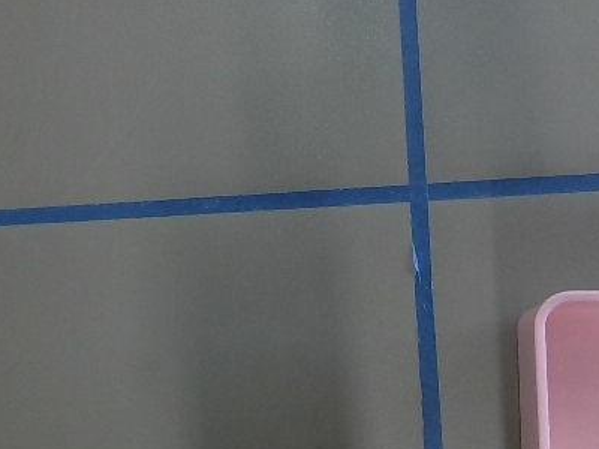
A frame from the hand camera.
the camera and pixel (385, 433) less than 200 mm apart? no
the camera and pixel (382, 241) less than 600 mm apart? yes
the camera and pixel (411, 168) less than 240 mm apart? no
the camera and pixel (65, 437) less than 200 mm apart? no
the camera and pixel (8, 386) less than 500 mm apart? yes
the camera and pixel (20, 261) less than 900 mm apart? yes
